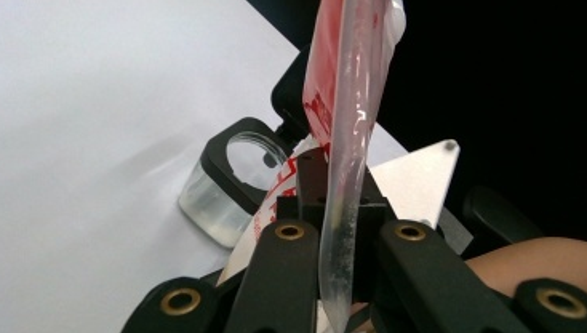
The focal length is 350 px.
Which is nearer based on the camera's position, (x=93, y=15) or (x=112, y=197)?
(x=112, y=197)

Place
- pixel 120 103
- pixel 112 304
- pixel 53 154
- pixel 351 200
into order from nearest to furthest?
pixel 351 200 < pixel 112 304 < pixel 53 154 < pixel 120 103

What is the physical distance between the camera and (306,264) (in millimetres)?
66

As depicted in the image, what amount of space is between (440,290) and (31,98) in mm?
349

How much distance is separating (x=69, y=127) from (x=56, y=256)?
11.5cm

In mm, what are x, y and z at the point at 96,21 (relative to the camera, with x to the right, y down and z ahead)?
(-215, -158, 377)

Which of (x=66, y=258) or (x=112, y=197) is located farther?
(x=112, y=197)

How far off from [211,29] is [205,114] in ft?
0.521

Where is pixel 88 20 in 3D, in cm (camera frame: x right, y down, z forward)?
(-22.1, -15.8, 37.2)

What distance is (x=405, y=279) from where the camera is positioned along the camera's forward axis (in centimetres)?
6.3

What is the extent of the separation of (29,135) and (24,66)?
0.247 ft

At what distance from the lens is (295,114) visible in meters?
0.297

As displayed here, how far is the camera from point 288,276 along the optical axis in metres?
0.063

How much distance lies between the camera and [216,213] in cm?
28.3

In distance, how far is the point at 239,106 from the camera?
1.378 ft

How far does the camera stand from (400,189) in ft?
0.587

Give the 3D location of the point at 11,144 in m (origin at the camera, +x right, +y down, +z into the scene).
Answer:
(-0.217, -0.017, 0.263)

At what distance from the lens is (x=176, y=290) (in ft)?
0.197

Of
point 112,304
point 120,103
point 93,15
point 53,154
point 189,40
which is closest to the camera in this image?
point 112,304

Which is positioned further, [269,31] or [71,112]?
[269,31]

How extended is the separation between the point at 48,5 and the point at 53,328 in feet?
1.047

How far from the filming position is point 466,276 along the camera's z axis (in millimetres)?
62

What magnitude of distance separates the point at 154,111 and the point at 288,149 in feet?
0.494
